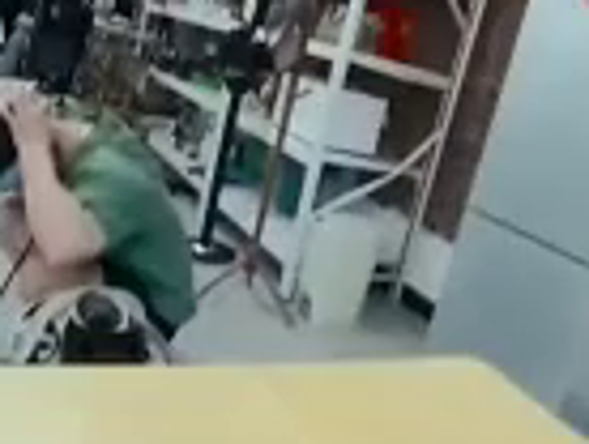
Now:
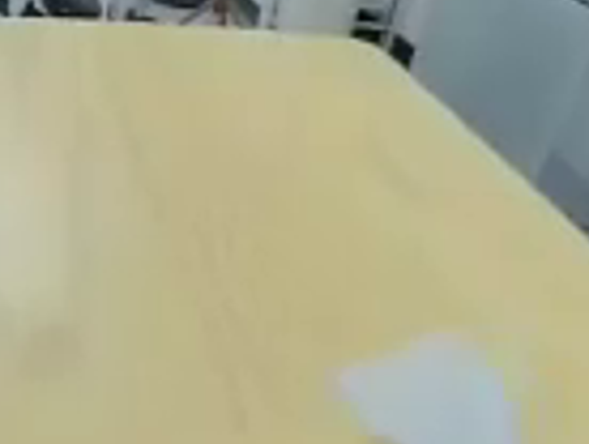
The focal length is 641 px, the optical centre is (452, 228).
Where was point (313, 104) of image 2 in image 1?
[469, 420]
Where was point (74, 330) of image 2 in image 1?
out of view
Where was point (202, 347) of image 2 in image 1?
out of view
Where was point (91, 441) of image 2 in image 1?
out of view
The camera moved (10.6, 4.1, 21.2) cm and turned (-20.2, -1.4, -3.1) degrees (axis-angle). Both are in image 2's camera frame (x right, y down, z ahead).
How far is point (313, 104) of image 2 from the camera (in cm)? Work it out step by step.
Same point in image 1: (469, 420)
Lens distortion: small
With the camera's turn undone = (469, 420) rotated by (20.2, 1.4, 3.1) degrees = (480, 190)
Disparity in x = 480 − 313 = 167 px
Pixels from centre = 480 − 452 = 28 px
Depth = (focal length × move right − pixels from centre × move ahead) ÷ disparity = (641 × 10.6 − 28 × 21.2) ÷ 167 = (6794.6 − 593.6) ÷ 167 = 6201 ÷ 167 = 37.1 cm
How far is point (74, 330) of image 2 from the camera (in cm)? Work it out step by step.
Same point in image 1: out of view, so can't triangulate
Depth by eye ≈ 18.6 cm
